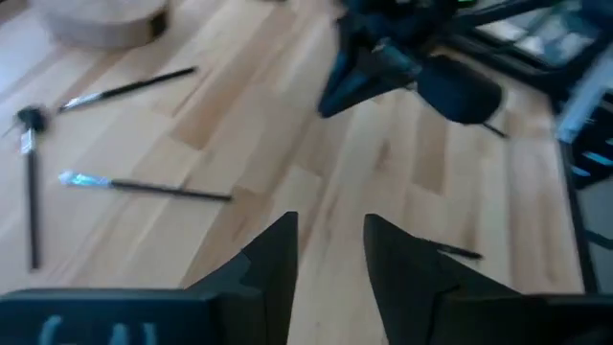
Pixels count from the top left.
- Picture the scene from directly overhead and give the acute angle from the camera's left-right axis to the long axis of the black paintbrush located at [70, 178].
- 1°
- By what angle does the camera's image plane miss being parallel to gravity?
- 56°
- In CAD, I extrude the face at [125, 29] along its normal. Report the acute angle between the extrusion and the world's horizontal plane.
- 8°
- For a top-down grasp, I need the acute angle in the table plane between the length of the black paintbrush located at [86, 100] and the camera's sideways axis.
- 37°
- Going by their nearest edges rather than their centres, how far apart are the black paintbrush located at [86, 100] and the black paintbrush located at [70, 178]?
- 7 cm
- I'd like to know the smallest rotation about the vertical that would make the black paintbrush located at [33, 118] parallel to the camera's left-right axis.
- 66°
